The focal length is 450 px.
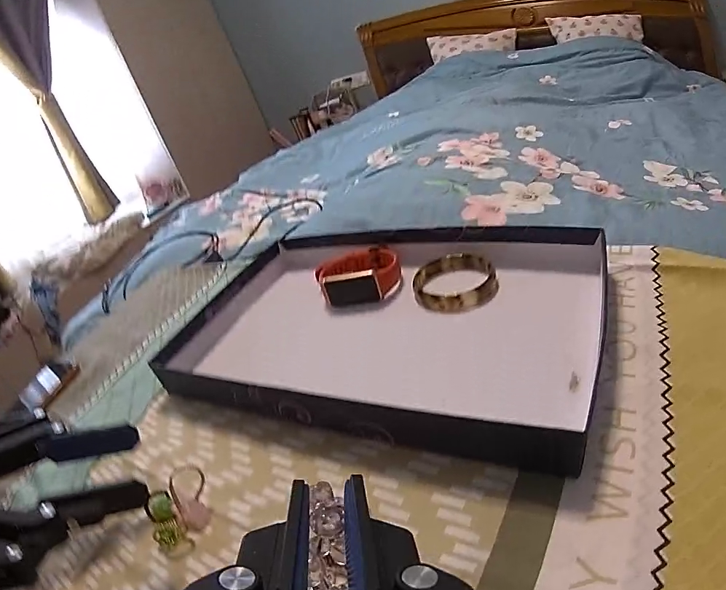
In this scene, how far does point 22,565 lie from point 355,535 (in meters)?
0.146

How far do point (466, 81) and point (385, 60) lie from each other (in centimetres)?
72.3

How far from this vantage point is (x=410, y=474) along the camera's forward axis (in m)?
0.202

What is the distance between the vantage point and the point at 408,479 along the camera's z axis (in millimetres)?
200

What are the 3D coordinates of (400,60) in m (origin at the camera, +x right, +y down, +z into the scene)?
(0.223, -1.272, 2.173)

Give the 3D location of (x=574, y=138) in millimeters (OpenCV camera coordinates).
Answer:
(445, -350, 837)

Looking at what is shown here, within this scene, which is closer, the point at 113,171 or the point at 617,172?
the point at 617,172

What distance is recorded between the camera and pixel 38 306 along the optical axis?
1.729 meters

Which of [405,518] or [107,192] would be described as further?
[107,192]

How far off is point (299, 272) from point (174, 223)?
0.896 m

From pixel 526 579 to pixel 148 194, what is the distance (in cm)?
284.7

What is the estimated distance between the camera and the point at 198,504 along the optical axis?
0.718ft

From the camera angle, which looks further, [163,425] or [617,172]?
[617,172]

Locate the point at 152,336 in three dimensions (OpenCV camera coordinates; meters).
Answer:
(-0.214, 0.037, 0.422)

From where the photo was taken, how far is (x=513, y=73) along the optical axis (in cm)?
158.6

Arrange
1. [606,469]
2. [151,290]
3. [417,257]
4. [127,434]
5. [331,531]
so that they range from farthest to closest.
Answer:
1. [151,290]
2. [417,257]
3. [127,434]
4. [606,469]
5. [331,531]

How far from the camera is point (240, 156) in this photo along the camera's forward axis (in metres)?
2.785

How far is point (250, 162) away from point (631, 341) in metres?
2.924

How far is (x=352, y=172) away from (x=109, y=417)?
829mm

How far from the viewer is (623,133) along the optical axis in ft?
2.786

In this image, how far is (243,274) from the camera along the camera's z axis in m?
0.401

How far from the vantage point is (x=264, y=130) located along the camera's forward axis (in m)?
2.940

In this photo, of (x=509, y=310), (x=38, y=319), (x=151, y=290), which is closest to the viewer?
(x=509, y=310)
